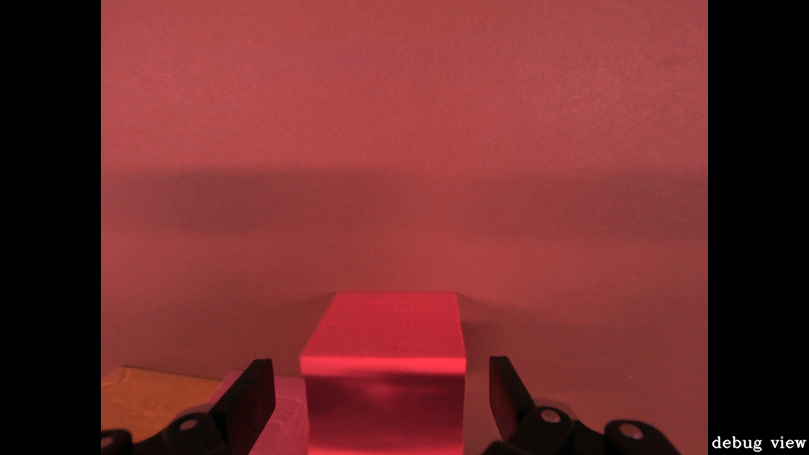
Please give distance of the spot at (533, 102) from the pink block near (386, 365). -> It comes to 13 cm.
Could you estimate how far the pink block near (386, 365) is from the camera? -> The pink block near (386, 365) sits about 12 cm away.
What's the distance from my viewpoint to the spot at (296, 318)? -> Close to 19 cm.
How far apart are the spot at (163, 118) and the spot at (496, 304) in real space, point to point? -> Best guess: 19 cm.
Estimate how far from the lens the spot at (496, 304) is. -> The depth is 18 cm.
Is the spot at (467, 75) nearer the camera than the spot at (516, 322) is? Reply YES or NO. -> YES
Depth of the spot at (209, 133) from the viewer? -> Maybe 17 cm.
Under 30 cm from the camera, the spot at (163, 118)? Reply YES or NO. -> YES
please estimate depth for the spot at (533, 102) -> 16 cm.
